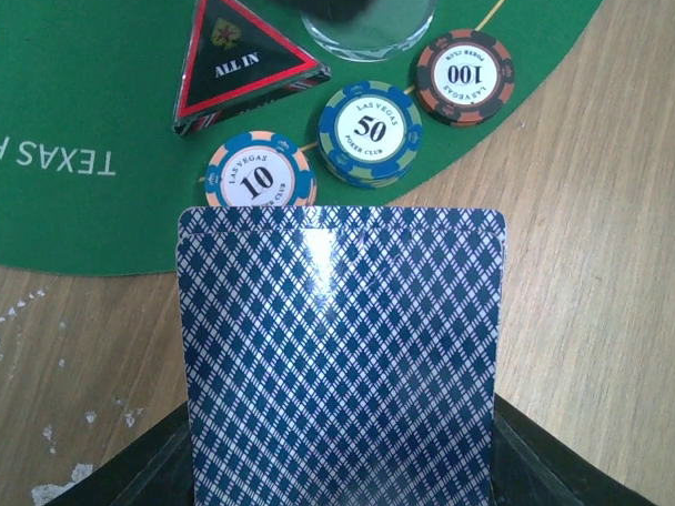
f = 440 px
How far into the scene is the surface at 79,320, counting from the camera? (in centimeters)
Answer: 17.7
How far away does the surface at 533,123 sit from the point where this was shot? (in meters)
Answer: 0.183
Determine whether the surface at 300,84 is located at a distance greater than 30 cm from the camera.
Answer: no
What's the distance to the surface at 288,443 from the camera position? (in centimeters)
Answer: 7.5
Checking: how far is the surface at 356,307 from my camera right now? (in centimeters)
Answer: 7.2
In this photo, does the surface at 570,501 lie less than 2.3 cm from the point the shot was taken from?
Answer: no
